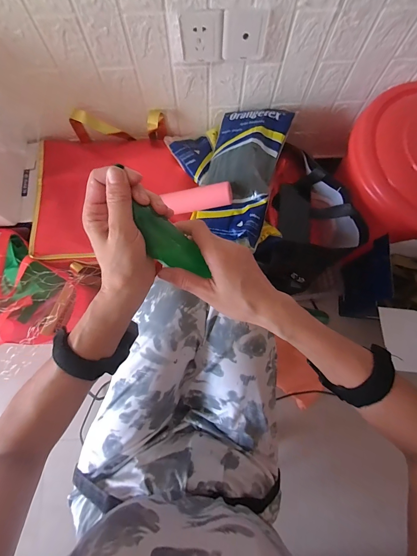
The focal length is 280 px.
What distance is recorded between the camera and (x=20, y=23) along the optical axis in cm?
48.8

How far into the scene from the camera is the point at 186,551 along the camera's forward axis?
0.231m

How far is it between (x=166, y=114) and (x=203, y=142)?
0.118m

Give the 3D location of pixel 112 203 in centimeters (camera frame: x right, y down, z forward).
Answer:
(-8.5, -6.6, 25.1)

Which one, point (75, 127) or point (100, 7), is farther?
point (75, 127)

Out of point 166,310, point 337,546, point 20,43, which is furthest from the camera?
point 337,546

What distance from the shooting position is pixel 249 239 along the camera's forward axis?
23.64 inches

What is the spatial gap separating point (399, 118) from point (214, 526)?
0.750m

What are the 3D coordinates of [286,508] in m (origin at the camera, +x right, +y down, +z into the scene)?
(0.214, 0.633, 0.780)

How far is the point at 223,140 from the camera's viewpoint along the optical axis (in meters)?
0.656

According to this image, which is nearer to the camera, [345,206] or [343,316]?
[345,206]

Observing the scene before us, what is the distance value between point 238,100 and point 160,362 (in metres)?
0.597

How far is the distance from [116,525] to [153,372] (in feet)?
0.680

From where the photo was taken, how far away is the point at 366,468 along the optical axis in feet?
2.164

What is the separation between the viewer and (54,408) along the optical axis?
0.968ft

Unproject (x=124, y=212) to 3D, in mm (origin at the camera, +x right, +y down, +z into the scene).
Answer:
(-74, -58, 251)

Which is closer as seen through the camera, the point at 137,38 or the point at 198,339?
the point at 198,339

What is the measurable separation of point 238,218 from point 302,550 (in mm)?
845

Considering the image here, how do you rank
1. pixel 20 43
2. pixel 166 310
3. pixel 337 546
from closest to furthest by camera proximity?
pixel 166 310 → pixel 20 43 → pixel 337 546

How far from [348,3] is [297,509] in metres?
1.117

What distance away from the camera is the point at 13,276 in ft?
2.201

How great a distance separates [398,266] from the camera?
0.720 metres

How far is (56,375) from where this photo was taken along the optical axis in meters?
0.290
